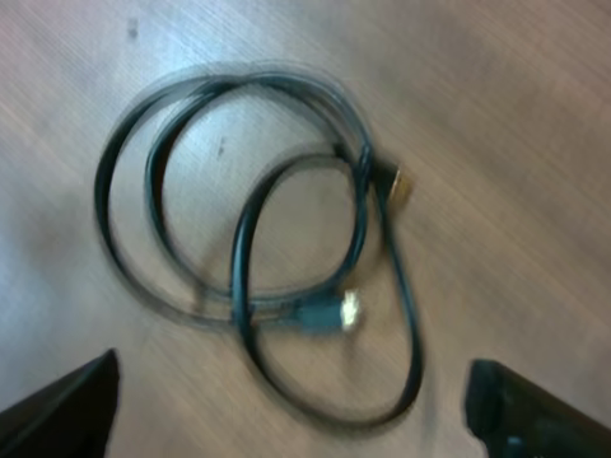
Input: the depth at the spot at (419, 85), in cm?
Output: 20.2 centimeters.
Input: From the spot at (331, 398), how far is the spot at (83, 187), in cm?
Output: 16.2 centimeters.
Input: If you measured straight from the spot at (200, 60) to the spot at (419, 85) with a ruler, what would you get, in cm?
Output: 11.2 centimeters.
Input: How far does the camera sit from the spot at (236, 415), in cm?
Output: 19.0 centimeters.
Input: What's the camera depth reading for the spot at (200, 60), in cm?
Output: 21.3 centimeters.
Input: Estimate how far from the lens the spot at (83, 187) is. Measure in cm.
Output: 21.0 centimeters.
